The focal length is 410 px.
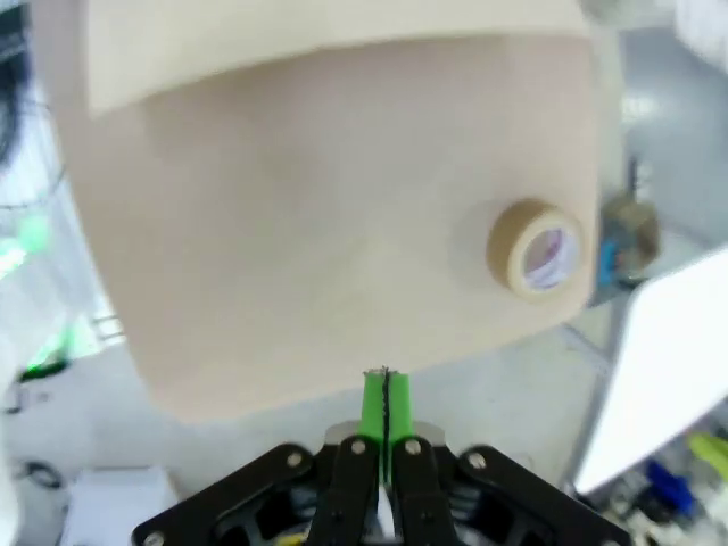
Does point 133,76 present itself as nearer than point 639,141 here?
Yes

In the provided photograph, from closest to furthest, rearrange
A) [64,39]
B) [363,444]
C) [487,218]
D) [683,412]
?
[363,444] → [64,39] → [487,218] → [683,412]

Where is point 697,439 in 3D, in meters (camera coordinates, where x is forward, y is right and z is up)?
(2.494, 2.819, -1.319)

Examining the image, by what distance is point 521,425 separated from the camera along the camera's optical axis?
6.742 ft

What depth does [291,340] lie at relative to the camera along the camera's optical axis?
450mm

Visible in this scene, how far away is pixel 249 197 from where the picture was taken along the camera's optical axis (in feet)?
1.23

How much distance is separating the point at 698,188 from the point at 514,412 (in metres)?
1.68

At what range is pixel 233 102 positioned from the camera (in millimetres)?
335

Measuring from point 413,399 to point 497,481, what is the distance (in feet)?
5.70

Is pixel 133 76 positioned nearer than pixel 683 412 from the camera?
Yes

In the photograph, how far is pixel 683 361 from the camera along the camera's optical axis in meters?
0.75

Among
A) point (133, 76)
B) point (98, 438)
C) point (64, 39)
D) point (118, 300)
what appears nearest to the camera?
point (133, 76)

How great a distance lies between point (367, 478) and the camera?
90 millimetres

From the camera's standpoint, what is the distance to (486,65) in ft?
1.23

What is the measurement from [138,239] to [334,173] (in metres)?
0.20

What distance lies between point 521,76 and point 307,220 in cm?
27.7

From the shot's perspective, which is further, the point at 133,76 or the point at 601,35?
the point at 601,35

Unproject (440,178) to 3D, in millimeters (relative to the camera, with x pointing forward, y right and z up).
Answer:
(414, 78, 109)

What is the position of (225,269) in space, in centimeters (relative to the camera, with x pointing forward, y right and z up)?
(39.7, -13.9, 1.5)

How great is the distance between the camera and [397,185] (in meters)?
0.41

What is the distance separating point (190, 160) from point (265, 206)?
0.09 meters

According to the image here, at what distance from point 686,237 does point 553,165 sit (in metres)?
2.17

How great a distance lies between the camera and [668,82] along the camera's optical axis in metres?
1.43
